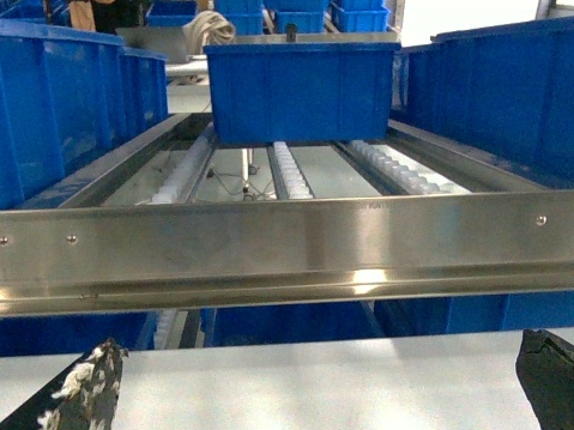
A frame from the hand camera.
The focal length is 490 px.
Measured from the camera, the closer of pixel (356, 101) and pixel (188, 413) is pixel (188, 413).
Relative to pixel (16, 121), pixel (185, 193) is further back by 159 mm.
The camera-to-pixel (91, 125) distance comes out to 667 mm.
